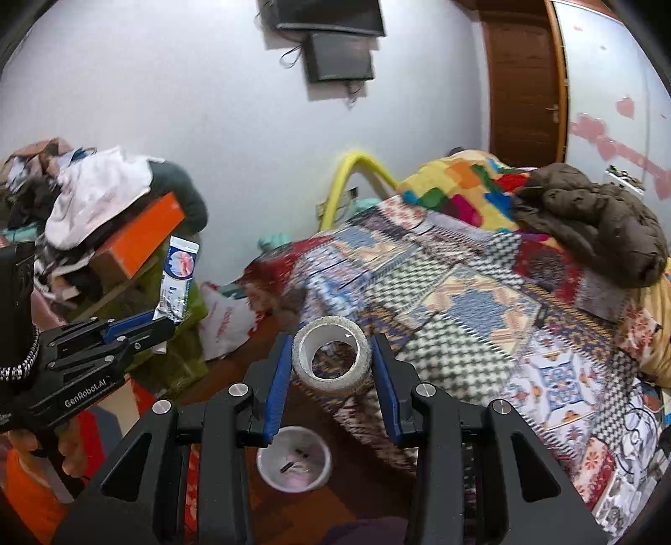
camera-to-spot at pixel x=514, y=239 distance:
535 millimetres
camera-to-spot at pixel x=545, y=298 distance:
401 millimetres
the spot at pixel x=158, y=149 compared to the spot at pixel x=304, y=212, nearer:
The spot at pixel x=158, y=149
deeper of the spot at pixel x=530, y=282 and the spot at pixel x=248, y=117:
The spot at pixel x=248, y=117
